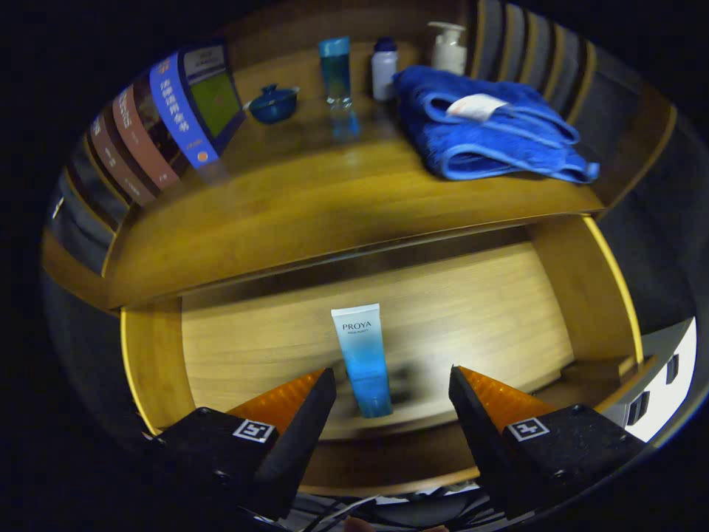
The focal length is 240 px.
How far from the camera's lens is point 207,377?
241 millimetres

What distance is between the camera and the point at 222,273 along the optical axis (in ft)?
0.498

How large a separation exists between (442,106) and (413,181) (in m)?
0.073

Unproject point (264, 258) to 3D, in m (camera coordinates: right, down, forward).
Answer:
(-0.060, -0.006, 0.152)

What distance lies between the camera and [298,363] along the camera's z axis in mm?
233

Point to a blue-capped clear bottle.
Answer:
(336,70)

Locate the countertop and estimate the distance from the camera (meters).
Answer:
(300,199), 0.174 meters

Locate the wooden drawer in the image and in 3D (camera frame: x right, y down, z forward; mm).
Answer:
[507,310], at (165, 56, 221)

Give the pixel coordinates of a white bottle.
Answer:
[384, 68]

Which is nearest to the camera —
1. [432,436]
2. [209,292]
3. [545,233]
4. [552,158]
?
[552,158]

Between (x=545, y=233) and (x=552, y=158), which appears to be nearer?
(x=552, y=158)

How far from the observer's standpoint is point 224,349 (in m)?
0.251

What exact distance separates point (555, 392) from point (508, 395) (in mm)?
181

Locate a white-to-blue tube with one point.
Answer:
(362, 360)

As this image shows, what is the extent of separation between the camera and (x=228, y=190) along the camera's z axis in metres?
0.197

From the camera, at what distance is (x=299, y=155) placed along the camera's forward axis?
206mm

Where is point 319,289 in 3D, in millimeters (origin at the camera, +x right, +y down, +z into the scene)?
(-39, 29, 262)

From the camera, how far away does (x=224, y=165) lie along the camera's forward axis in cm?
22.5

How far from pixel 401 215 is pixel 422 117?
0.097 m

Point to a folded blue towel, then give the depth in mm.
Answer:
(489, 133), 127 mm

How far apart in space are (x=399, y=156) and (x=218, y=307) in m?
0.286

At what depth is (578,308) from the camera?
0.584 ft
